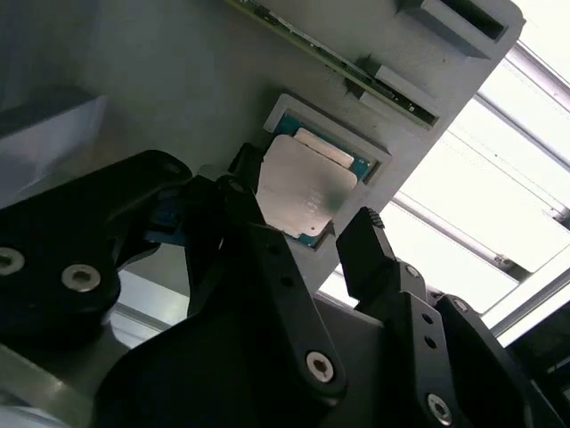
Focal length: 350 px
Q1. Work out whether the cpu @ column 303, row 187 or the long green memory stick @ column 306, row 43 is the more distant one.
A1. the cpu

Q2. Range to point column 101, row 263?
A2. ~6.8 cm

Q3. How far off is point column 168, row 325 from whoever took this picture?
A3. ~23.6 cm

Q4. Need depth of point column 398, row 327 from the camera.
A4. ~9.0 cm

Q5. Pick the farther one: point column 354, row 381 or point column 31, row 71.
A5. point column 31, row 71

